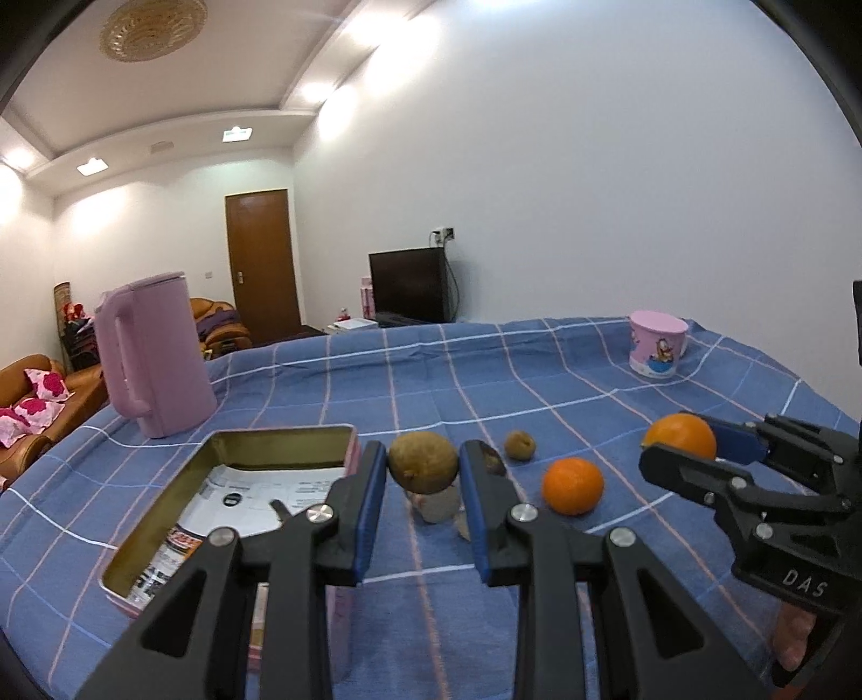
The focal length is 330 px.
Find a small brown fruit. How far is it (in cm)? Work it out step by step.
Location: (520, 444)
Edge pixels: (503, 445), (536, 447)
Span in the image = √((536 - 503)² + (447 - 445)²) = 33 px
Physical span ≈ 2.9 cm
Distance from the camera = focal length × physical span / span in the image = 330 × 2.9 / 33 = 29.0 cm
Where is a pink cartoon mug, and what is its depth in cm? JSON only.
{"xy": [658, 344], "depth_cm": 39.5}
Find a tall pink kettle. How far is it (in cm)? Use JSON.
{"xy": [153, 352], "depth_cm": 32.2}
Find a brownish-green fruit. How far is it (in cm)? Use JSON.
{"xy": [422, 467], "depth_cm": 11.5}
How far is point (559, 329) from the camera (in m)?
0.509
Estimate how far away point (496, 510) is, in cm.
8.1
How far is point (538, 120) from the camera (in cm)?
106.6
